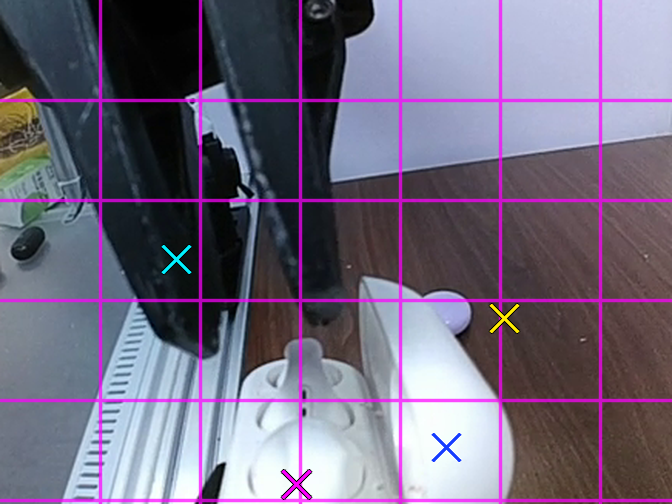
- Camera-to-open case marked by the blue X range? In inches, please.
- About 2.6 inches from the camera.
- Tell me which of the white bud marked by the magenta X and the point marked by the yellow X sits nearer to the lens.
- Pretty sure it's the white bud marked by the magenta X.
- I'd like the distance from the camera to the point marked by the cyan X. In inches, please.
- It's roughly 2.4 inches from the lens.
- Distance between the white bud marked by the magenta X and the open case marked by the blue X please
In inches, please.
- approx 0.8 inches
